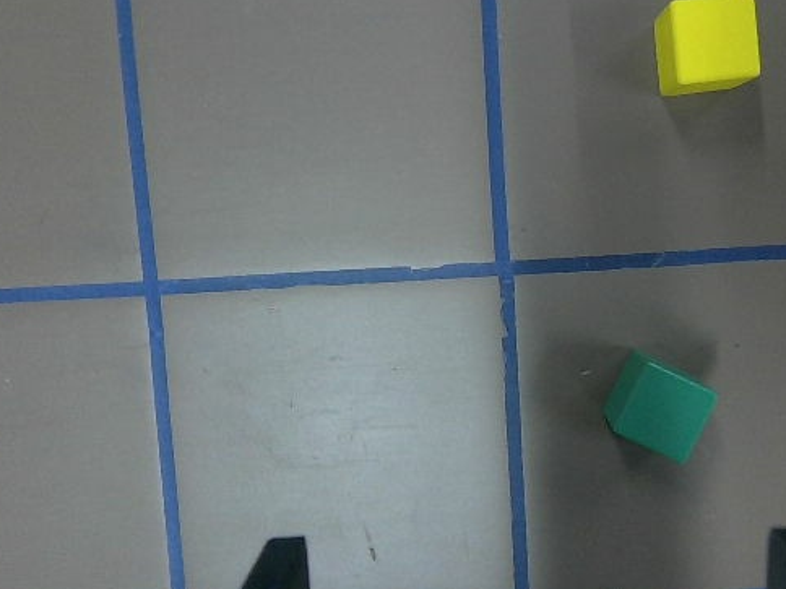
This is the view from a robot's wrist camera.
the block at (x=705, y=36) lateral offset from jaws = Right 0.121 m
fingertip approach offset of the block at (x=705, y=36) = 0.303 m
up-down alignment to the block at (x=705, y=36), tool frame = Up 0.167 m
